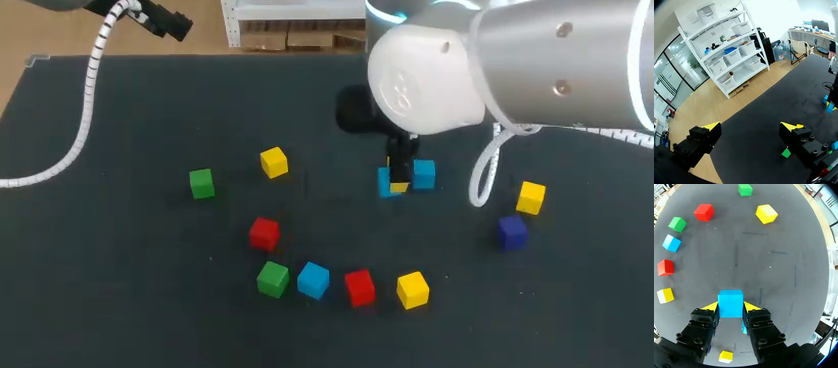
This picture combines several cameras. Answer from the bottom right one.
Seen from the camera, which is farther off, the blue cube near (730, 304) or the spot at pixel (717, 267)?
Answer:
the spot at pixel (717, 267)
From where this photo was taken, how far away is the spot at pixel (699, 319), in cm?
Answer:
around 6.0 centimeters
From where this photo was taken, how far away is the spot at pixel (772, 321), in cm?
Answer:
around 7.0 centimeters
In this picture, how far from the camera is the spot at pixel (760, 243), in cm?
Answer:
around 14.6 centimeters
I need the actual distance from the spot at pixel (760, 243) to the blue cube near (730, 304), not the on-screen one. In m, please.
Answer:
around 0.119 meters
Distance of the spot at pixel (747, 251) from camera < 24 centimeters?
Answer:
yes
